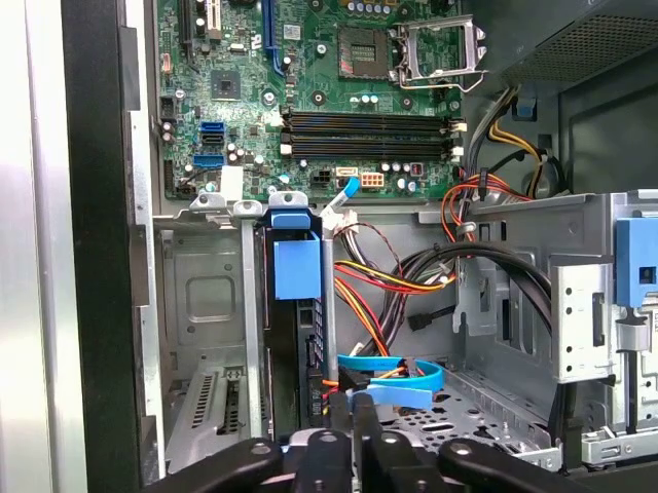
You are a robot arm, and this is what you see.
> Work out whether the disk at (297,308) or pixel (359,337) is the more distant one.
Looks like pixel (359,337).
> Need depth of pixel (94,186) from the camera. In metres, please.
Depth: 0.150 m.
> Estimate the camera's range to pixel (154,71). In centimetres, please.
Roughly 30.4 cm.
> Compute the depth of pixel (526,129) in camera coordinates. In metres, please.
Maybe 0.373 m.
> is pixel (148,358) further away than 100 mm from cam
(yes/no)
Yes.
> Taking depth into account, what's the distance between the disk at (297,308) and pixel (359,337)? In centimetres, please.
About 16.6 cm, straight-line.
